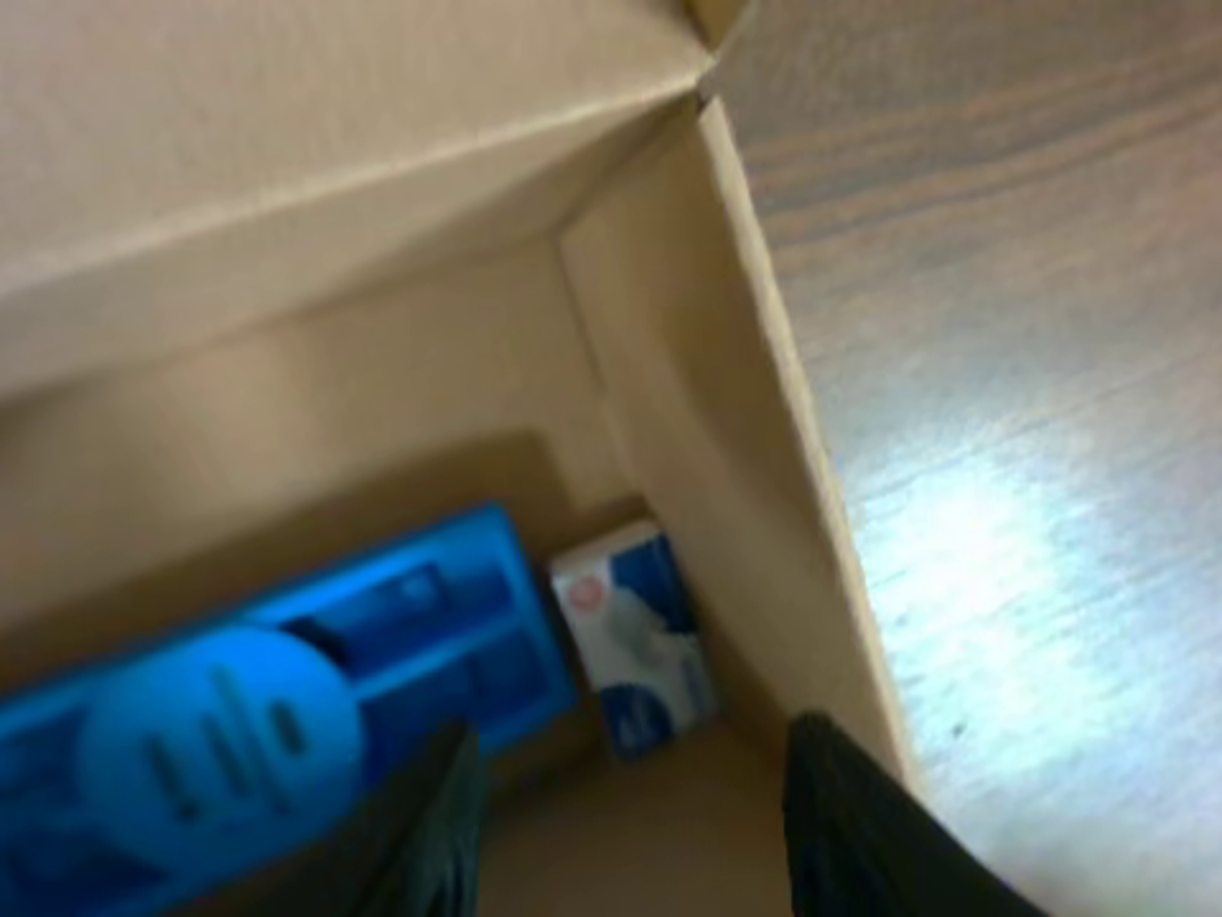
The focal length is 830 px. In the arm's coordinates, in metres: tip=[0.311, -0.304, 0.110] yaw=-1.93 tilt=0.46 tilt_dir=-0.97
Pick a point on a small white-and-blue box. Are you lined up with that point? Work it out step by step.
Small white-and-blue box: pixel (617, 576)
Going straight down, the gripper lands at: (518, 570)
Error right in the image: about 0.024 m
Error up in the image: about -0.004 m
Image right, in the arm's axes = (cos(yaw), sin(yaw)) = (cos(-1.93), sin(-1.93)) = (-0.352, -0.936)
Image up, in the arm's axes = (-sin(yaw), cos(yaw)) = (0.936, -0.352)
Move = error right * image right + error up * image up = 0.024 * (-0.352, -0.936) + (-0.004) * (0.936, -0.352) = (-0.012, -0.021) m
Goal = tip + move = (0.311, -0.304) + (-0.012, -0.021) = (0.299, -0.325) m
Distance to move = sqrt((-0.012)^2 + (-0.021)^2) = 0.024 m
Lined up (within 0.02 m)? 0.024 >= 0.02, so no
